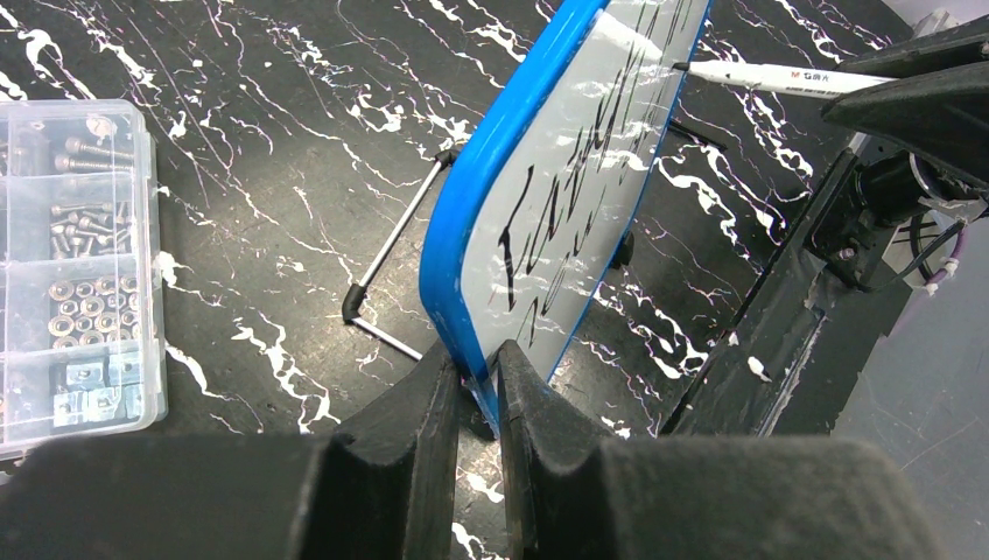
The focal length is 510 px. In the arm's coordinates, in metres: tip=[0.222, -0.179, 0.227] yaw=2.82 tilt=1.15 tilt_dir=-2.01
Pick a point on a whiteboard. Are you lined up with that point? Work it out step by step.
Whiteboard: pixel (540, 154)
Going straight down, the gripper lands at: (476, 345)
Gap right in the image ≈ -0.004 m
Gap up in the image ≈ 0.026 m
Image right, in the arm's axes = (cos(yaw), sin(yaw)) = (cos(2.82), sin(2.82)) = (-0.949, 0.316)
Image up, in the arm's axes = (-sin(yaw), cos(yaw)) = (-0.316, -0.949)
Move = gap right · image right + gap up · image up = -0.004 · (-0.949, 0.316) + 0.026 · (-0.316, -0.949) = (-0.004, -0.026) m
New position = tip + move = (0.222, -0.179) + (-0.004, -0.026) = (0.218, -0.205) m
Length of the move = √((-0.004)² + (-0.026)²) = 0.026 m
Lined up (within 0.02 m)? 0.026 ≥ 0.02, so no
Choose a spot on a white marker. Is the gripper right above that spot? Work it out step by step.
White marker: pixel (805, 82)
Going straight down, the gripper lands at: (476, 345)
Gap right in the image ≈ 0.137 m
Gap up in the image ≈ 0.112 m
Image right, in the arm's axes = (cos(yaw), sin(yaw)) = (cos(2.82), sin(2.82)) = (-0.949, 0.316)
Image up, in the arm's axes = (-sin(yaw), cos(yaw)) = (-0.316, -0.949)
Move = gap right · image right + gap up · image up = 0.137 · (-0.949, 0.316) + 0.112 · (-0.316, -0.949) = (-0.165, -0.063) m
New position = tip + move = (0.222, -0.179) + (-0.165, -0.063) = (0.057, -0.242) m
Length of the move = √((-0.165)² + (-0.063)²) = 0.177 m
Lined up (within 0.02 m)? 0.177 ≥ 0.02, so no
